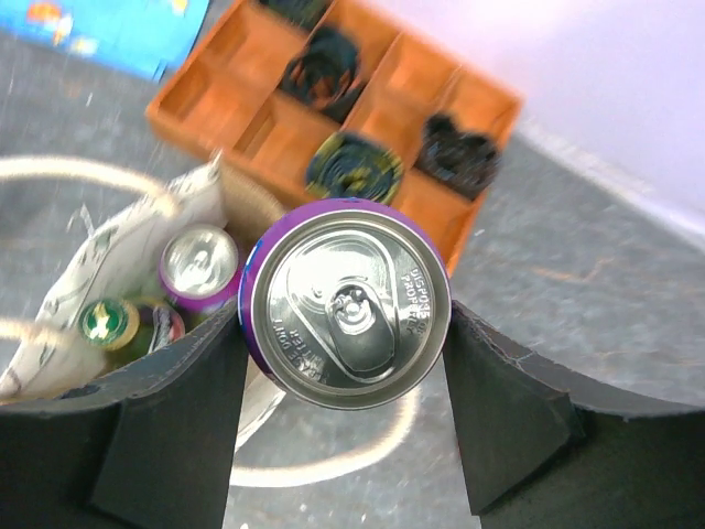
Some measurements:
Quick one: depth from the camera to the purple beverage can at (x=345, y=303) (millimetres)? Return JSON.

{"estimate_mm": 119}

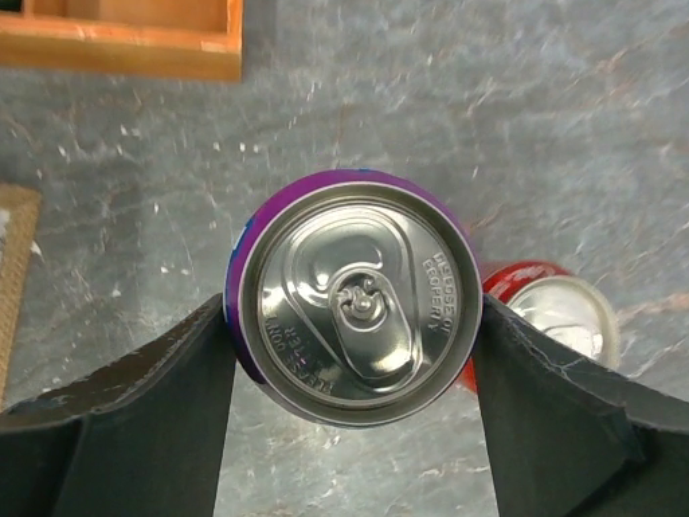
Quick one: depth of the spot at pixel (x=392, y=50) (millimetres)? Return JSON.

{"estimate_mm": 300}

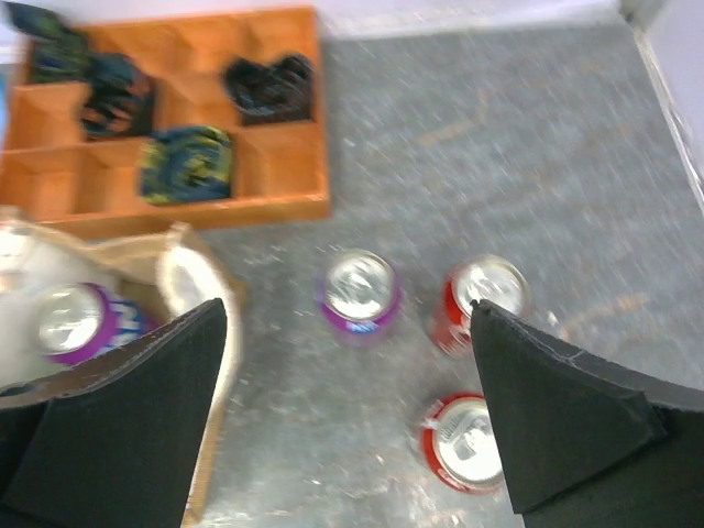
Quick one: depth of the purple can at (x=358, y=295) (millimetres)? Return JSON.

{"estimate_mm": 316}

